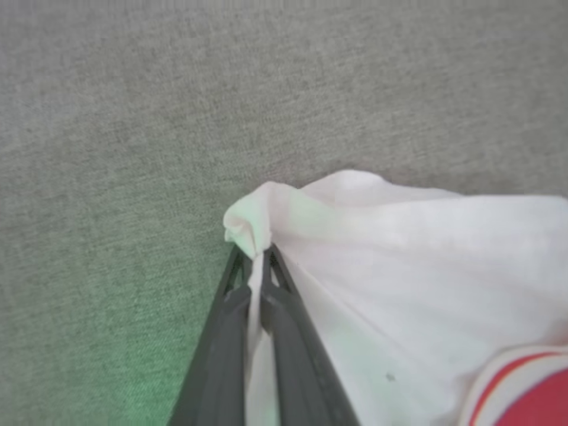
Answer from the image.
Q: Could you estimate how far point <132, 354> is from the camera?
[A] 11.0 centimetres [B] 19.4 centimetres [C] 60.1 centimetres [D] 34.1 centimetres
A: A
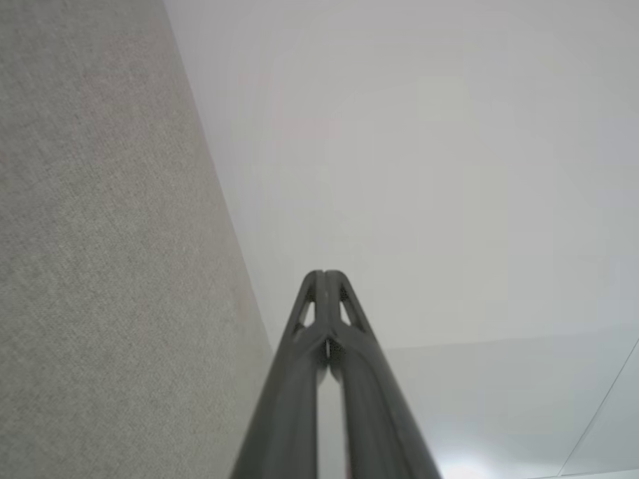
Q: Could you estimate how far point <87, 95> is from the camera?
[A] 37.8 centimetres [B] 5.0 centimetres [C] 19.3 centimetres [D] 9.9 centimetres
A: C
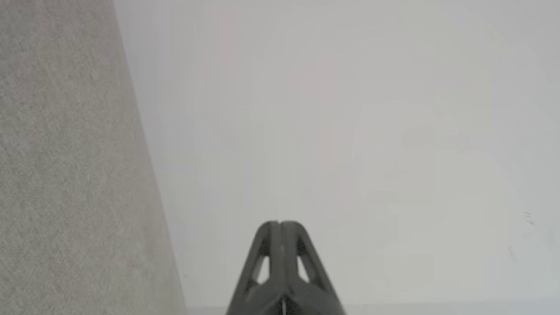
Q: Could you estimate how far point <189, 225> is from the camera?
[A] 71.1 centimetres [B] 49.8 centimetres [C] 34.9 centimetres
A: A
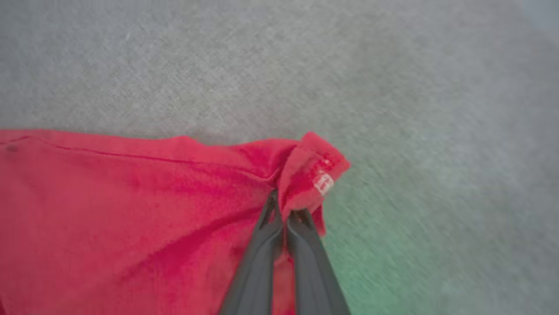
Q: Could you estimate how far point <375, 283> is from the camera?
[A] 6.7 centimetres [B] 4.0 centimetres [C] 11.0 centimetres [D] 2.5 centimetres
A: C
